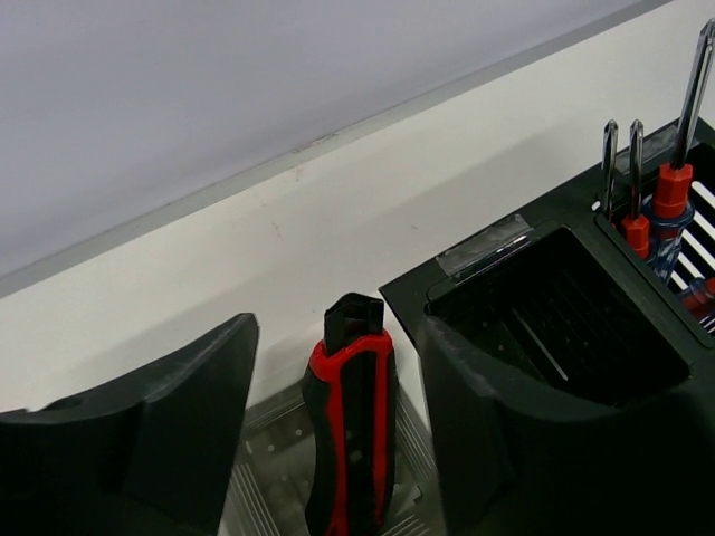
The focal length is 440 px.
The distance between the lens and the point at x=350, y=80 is 0.34 meters.
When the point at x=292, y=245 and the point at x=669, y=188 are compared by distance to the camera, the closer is the point at x=669, y=188.
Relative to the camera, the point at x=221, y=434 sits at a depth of 0.12 meters.
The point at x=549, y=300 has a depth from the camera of 0.22 meters.
